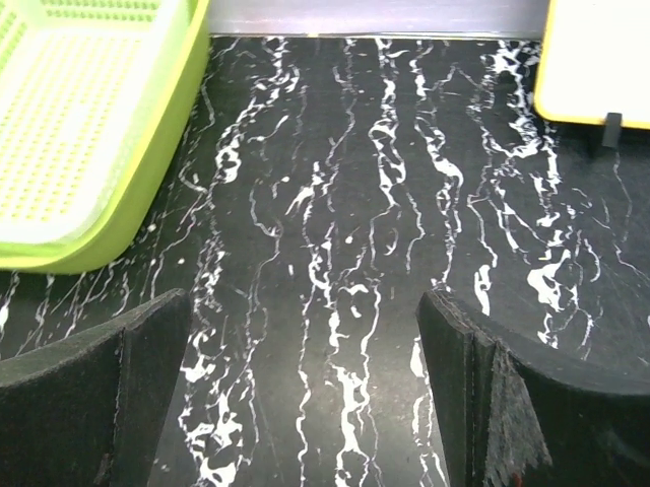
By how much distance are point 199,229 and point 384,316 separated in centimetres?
19.0

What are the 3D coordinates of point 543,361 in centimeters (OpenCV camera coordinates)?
(4.2, 2.3, 8.4)

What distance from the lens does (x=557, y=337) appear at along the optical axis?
35.6 centimetres

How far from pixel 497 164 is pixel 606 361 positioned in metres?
0.198

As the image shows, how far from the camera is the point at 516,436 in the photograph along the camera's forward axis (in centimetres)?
7.8

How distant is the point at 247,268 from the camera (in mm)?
399

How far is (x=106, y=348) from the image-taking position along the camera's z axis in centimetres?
9.0

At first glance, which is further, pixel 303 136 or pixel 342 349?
pixel 303 136

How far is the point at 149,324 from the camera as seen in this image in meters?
0.111

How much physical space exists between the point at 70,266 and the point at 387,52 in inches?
15.35

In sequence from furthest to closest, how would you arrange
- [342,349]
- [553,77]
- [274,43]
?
[274,43], [553,77], [342,349]

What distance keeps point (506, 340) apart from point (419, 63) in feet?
1.487

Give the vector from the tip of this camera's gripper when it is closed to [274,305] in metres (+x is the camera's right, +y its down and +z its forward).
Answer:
(-0.037, 0.036, 0.234)

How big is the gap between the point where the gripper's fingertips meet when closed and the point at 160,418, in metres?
0.056

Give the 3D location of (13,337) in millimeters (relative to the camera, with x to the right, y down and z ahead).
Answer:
(-274, 83, 385)

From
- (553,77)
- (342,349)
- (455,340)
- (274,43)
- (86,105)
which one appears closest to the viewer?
(455,340)

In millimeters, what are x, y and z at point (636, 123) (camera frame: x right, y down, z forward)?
(285, -110, 398)

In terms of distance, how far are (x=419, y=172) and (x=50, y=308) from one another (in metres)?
0.364

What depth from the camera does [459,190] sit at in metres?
0.418

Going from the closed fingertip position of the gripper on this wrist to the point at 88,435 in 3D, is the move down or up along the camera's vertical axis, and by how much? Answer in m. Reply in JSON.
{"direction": "down", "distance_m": 0.018}

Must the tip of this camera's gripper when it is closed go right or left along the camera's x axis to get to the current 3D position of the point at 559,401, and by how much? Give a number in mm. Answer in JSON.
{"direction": "right", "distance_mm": 42}

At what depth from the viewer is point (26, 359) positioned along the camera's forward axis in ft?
0.278

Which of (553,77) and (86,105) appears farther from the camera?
(86,105)

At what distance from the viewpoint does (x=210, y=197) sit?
1.418 feet

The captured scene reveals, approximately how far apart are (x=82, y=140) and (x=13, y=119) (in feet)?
0.298

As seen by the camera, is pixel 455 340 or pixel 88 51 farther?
pixel 88 51

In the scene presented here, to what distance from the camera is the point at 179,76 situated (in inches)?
15.43
